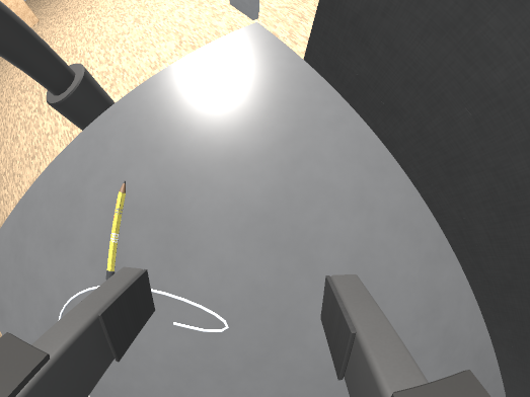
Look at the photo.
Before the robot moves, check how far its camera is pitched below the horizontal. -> approximately 78°
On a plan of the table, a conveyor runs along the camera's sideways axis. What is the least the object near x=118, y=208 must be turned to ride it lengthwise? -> approximately 83°
